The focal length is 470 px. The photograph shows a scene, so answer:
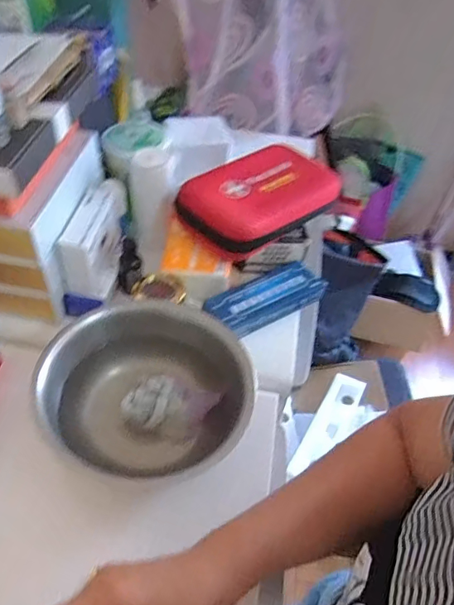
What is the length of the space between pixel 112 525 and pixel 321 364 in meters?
0.919

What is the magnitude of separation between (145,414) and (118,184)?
0.332 metres

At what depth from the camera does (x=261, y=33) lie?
0.801 meters

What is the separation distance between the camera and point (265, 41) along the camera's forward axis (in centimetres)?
81.9

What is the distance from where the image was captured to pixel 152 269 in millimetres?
677

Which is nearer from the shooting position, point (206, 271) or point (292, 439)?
point (206, 271)

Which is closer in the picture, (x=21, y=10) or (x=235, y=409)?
(x=235, y=409)

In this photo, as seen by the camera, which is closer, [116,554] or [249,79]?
[116,554]

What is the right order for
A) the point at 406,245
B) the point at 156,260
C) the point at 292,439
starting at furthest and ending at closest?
the point at 406,245 > the point at 292,439 > the point at 156,260

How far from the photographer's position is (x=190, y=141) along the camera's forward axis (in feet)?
2.289

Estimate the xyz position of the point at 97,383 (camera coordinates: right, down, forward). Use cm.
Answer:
(-13.7, 8.7, 46.9)

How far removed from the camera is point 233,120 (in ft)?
3.045

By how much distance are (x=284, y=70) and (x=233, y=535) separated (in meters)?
0.860

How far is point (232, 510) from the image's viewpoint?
20.75 inches

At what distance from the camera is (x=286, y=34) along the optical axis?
2.864 ft

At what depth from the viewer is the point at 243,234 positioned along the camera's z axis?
57.0 cm

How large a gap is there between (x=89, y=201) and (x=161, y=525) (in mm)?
392

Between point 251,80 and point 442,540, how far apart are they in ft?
2.539

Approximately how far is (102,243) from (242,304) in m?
0.188

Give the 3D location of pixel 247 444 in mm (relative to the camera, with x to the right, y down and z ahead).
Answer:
(21, 169, 538)

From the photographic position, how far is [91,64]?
59.2cm

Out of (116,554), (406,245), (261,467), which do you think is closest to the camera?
(116,554)

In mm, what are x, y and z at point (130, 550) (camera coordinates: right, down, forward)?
(-109, 278, 484)
